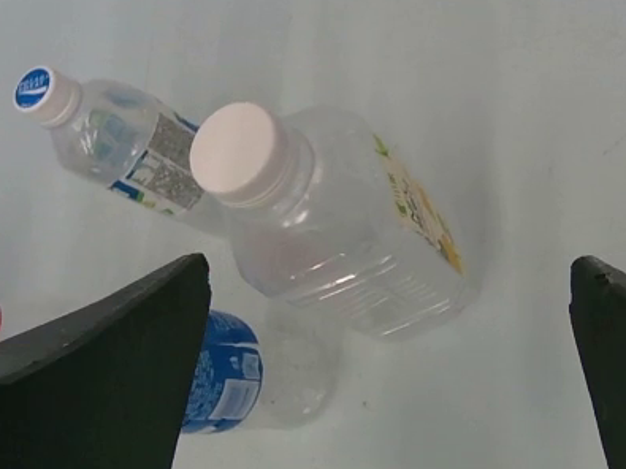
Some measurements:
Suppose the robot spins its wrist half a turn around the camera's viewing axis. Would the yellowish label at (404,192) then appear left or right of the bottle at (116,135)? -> Left
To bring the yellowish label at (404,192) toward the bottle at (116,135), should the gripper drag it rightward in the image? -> No
